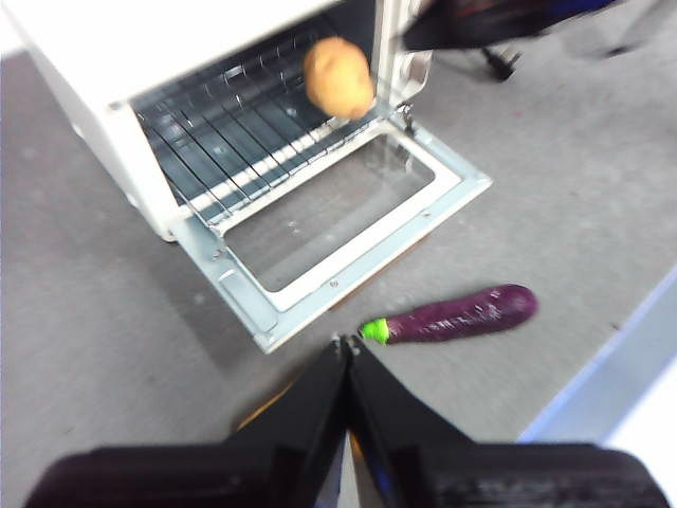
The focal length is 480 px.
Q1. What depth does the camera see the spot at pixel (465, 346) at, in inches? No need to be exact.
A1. 18 in

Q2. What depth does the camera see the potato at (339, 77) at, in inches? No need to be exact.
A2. 19 in

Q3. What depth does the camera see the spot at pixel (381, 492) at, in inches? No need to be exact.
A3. 3 in

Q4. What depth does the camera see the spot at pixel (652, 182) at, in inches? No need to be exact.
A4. 22 in

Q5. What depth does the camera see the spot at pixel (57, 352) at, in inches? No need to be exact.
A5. 17 in

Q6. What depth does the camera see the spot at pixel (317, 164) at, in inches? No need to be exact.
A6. 20 in

